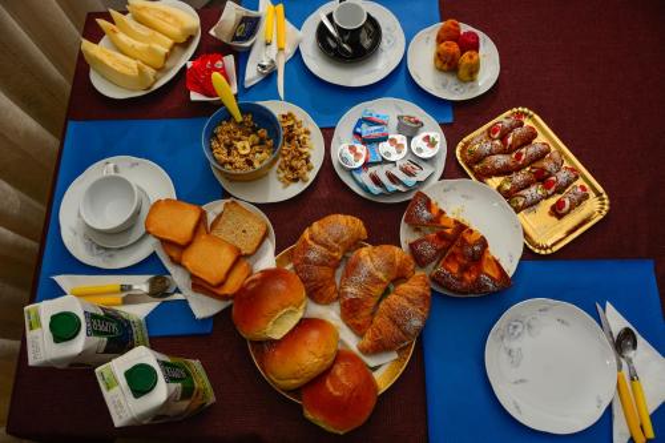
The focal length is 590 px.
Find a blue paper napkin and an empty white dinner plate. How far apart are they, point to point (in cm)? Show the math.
Blue paper napkin: at (142, 145), depth ≈ 98.8 cm
Empty white dinner plate: at (551, 366), depth ≈ 86.4 cm
Difference across the image ≈ 72.7 cm
Depth difference = 98.8 − 86.4 = 12.4 cm
Straight-line distance = √(difference across the image² + depth difference²) = √(72.7² + 12.4²) = 73.7 cm
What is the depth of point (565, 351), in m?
0.866
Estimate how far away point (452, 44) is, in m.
0.975
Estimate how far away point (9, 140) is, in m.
1.043
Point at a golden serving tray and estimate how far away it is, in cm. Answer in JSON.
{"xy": [378, 373], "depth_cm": 84.0}
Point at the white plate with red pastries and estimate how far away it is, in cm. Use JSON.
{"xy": [476, 217], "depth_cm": 92.3}
